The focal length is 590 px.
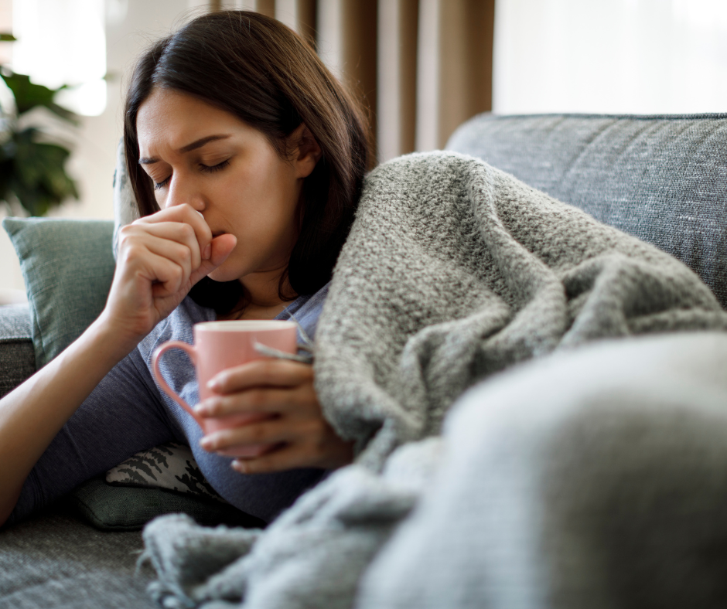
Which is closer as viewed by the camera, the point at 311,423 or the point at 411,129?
the point at 311,423

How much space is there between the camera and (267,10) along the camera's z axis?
6.93 feet

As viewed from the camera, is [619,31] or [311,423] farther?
[619,31]

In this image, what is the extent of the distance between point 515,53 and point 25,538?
1.67 m

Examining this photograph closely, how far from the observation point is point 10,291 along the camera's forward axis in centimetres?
197

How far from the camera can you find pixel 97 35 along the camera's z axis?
2.75 meters

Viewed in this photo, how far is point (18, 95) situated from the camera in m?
2.47

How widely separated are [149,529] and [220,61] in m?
0.58

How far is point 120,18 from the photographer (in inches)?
103

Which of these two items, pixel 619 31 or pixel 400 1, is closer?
pixel 619 31

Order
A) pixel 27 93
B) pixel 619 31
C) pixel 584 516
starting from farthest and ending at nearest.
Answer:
pixel 27 93, pixel 619 31, pixel 584 516

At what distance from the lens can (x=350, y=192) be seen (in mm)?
859

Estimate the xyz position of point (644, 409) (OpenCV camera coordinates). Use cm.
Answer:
(15, 6, 32)

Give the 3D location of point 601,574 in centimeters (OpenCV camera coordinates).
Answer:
(12, 14, 30)

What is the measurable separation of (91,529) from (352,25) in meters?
1.73

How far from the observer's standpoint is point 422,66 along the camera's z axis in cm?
183

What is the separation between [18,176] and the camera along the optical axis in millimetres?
2557

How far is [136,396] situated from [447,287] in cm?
50

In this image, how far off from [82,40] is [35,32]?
0.73 ft

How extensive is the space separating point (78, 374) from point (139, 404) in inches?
6.1

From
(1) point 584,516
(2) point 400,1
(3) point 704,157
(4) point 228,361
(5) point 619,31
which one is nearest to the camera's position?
(1) point 584,516

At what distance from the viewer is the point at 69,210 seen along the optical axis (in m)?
2.93

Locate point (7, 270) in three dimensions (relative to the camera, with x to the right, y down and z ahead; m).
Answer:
(-1.76, -0.17, 2.89)
